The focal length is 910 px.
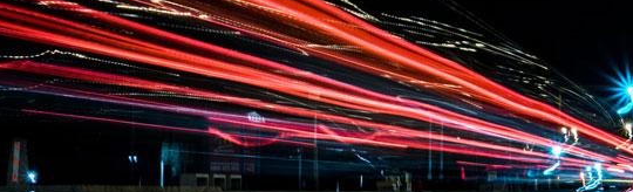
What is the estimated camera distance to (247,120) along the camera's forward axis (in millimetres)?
38828

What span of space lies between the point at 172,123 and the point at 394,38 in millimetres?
17156

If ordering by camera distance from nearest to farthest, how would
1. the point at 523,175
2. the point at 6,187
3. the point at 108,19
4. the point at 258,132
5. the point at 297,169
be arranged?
the point at 108,19, the point at 6,187, the point at 258,132, the point at 297,169, the point at 523,175

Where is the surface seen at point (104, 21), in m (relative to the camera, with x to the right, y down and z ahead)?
(-4.88, -1.72, 21.34)

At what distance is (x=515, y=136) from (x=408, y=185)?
1190cm

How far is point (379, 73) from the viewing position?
93.0ft

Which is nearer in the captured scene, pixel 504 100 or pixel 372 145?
pixel 504 100

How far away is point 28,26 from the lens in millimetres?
20221

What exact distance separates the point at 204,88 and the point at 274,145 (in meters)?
4.74

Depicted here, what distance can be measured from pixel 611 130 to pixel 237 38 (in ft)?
157

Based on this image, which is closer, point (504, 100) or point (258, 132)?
point (504, 100)

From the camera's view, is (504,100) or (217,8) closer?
(217,8)

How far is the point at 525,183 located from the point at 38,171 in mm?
31188

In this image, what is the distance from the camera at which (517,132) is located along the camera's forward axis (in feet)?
132

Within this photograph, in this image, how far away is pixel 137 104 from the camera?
36.4 metres

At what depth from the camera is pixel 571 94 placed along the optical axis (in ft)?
186

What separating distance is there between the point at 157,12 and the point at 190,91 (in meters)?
10.1

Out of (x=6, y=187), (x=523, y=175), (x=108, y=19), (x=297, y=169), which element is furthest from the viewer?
(x=523, y=175)

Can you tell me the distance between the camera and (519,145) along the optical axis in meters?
65.8

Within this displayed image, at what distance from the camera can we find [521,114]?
38.0 m

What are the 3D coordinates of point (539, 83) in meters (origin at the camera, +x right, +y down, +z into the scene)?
(12.57, -0.70, 51.04)

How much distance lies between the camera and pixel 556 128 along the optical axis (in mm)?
50287

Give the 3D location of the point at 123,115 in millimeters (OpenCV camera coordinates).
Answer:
(-8328, 839, 39899)
